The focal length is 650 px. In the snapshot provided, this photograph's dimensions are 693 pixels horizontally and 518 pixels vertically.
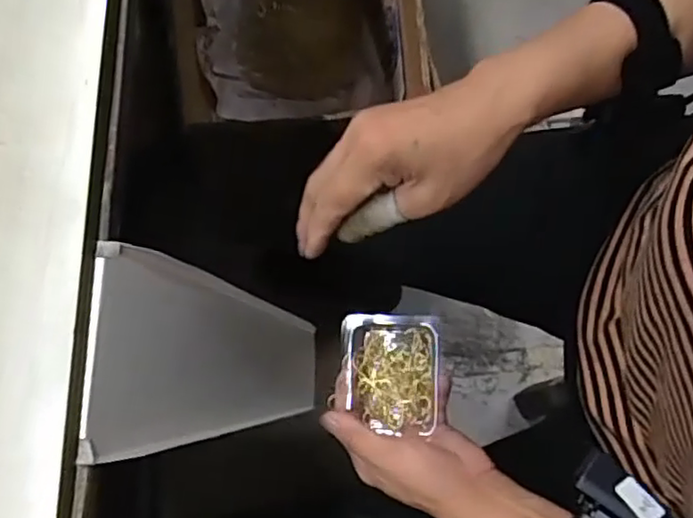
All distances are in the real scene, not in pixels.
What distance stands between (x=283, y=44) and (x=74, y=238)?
0.795 metres

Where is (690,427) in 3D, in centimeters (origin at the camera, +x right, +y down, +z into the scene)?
(16.5, 8.1, 31.3)

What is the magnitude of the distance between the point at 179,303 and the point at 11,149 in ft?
0.416

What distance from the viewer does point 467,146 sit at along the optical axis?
348 mm

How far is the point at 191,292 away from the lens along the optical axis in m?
0.394

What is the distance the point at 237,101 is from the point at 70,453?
804 millimetres

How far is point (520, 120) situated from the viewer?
354 mm

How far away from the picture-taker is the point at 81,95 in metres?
0.371

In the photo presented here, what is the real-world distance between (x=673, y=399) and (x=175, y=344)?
0.890ft

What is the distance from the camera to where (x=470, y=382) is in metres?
1.057

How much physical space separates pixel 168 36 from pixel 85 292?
566 millimetres

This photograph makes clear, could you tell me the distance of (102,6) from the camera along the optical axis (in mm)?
384

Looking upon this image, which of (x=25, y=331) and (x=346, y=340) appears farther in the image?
(x=346, y=340)

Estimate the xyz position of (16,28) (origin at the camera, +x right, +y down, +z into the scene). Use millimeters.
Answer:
(-192, -134, 379)

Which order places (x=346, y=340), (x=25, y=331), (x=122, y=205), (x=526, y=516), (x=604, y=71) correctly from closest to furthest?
(x=25, y=331)
(x=604, y=71)
(x=526, y=516)
(x=346, y=340)
(x=122, y=205)

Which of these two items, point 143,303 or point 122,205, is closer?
point 143,303

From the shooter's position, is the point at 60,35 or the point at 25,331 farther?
the point at 60,35

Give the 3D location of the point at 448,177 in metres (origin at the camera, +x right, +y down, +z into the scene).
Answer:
(0.055, -0.044, 0.353)

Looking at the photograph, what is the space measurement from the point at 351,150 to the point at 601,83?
153 mm

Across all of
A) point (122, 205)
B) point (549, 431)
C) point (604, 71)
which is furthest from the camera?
point (122, 205)

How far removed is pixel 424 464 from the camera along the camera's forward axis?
43.4cm

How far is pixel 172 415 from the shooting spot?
0.369 meters

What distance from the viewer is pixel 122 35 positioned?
15.54 inches
